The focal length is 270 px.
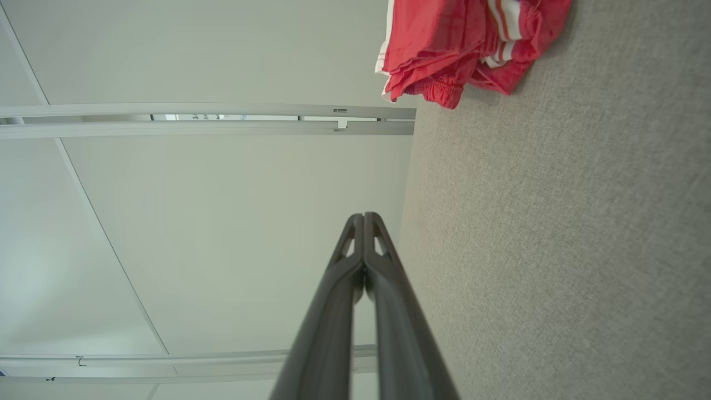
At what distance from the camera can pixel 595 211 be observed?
0.142m

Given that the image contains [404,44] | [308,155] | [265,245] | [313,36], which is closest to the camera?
[404,44]

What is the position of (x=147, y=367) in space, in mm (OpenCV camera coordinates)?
(-883, 719, 1129)

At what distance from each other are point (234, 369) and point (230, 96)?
1133 millimetres

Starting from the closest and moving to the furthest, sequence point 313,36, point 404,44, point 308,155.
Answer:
point 404,44, point 313,36, point 308,155

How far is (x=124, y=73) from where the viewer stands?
25.65 inches

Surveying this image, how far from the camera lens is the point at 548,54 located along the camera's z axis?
164 mm

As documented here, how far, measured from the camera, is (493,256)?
22.2cm

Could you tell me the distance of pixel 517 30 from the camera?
155 mm

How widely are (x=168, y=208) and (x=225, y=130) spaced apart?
312 mm

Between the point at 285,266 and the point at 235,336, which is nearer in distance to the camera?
the point at 285,266

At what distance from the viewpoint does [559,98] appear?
15.9 cm

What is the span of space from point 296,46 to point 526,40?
2.016 feet

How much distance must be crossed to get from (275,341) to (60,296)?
789mm

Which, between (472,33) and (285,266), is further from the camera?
(285,266)

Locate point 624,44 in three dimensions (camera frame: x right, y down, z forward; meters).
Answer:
(0.127, -0.073, 0.122)

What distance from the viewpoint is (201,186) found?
2.570ft

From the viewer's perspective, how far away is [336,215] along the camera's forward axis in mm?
882

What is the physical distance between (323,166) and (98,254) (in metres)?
0.787

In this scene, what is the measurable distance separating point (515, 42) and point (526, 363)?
8.69 inches

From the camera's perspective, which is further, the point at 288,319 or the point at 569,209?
the point at 288,319

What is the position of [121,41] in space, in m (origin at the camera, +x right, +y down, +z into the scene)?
(-0.548, -0.369, 0.617)

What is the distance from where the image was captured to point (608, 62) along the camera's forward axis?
13.0 cm
